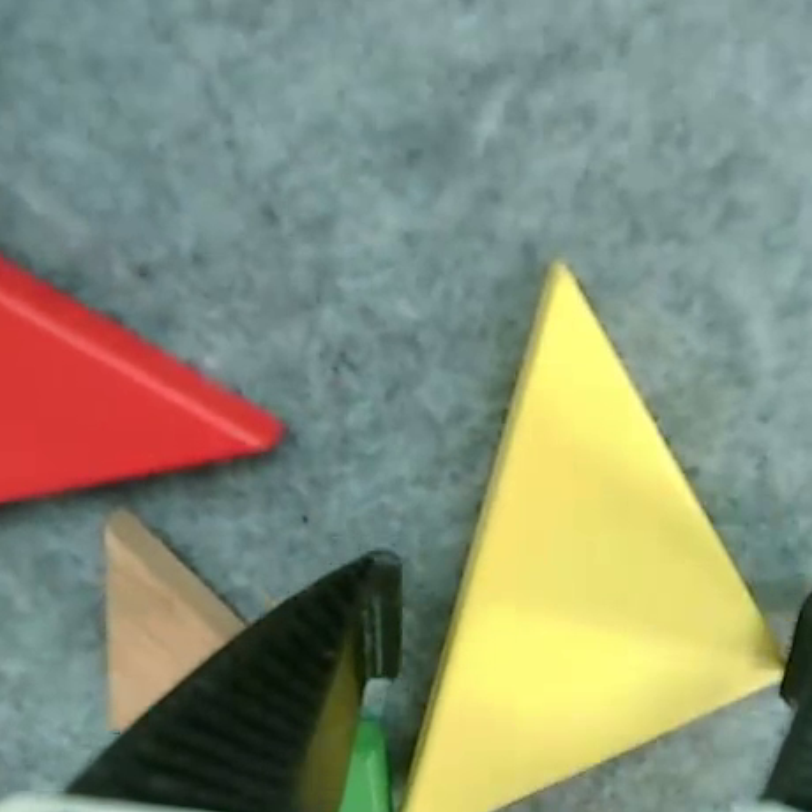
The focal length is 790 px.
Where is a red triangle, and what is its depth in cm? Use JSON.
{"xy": [9, 392], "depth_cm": 10.0}
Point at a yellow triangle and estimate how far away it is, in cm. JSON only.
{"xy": [609, 625], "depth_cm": 11.2}
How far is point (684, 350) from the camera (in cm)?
10.5
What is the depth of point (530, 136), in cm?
9.6
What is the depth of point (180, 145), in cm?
9.7
